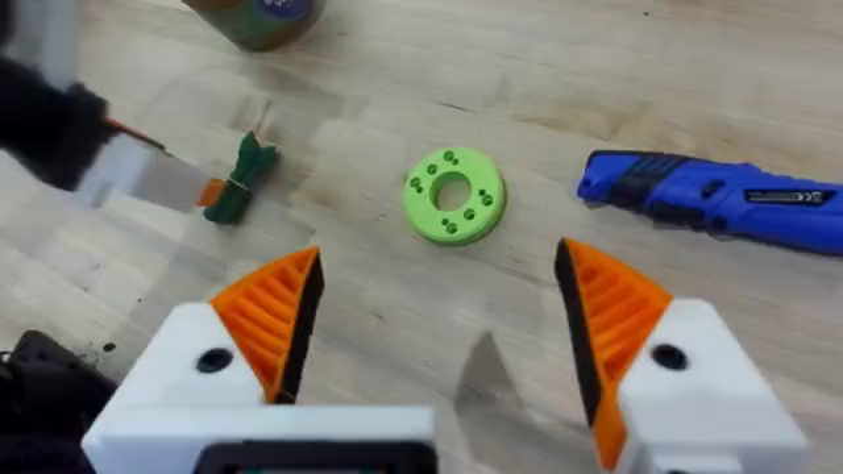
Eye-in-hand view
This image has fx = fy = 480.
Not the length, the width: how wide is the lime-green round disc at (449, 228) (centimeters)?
My estimate is 9.0 cm.

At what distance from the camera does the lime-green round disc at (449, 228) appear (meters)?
I'd estimate 0.413 m.

